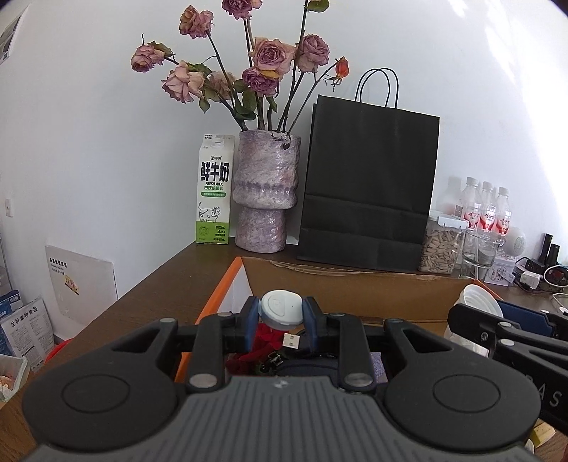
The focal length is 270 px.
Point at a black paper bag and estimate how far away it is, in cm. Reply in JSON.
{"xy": [369, 181], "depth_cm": 47.7}
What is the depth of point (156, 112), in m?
0.581
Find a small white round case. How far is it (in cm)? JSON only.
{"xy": [282, 312], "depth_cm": 13.9}
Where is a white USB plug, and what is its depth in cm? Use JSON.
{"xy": [292, 340], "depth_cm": 19.2}
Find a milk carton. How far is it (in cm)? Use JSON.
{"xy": [215, 188], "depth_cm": 52.6}
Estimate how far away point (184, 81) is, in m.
0.350
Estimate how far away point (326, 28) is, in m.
0.481
